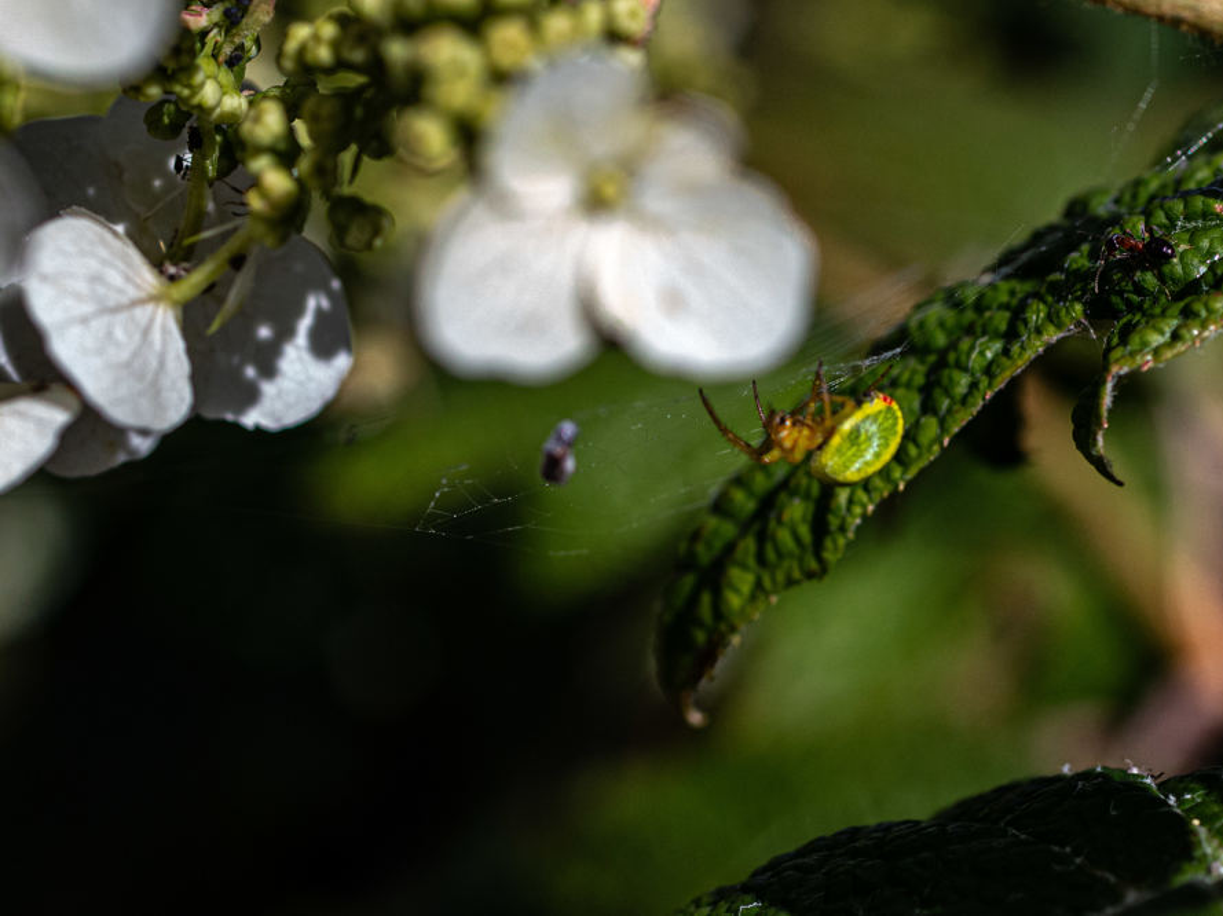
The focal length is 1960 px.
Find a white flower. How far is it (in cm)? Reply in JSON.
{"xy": [614, 238], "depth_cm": 8.6}
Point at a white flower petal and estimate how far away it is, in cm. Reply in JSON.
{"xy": [706, 279], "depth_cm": 8.7}
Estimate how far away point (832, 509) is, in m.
0.092
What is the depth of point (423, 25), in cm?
7.6
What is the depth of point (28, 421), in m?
0.089
